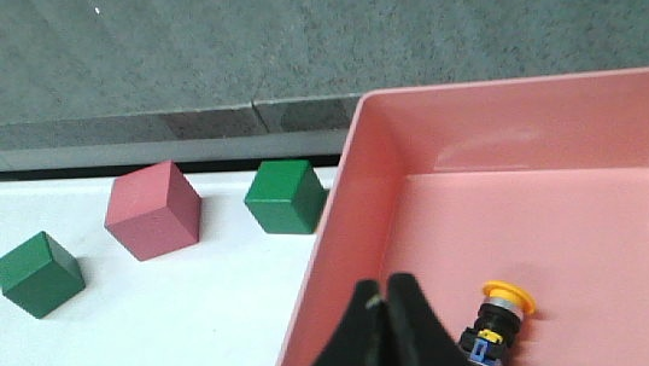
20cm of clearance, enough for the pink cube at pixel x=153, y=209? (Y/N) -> Y
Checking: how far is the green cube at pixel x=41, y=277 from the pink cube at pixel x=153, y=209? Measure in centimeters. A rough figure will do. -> The direct distance between the green cube at pixel x=41, y=277 and the pink cube at pixel x=153, y=209 works out to 12cm.
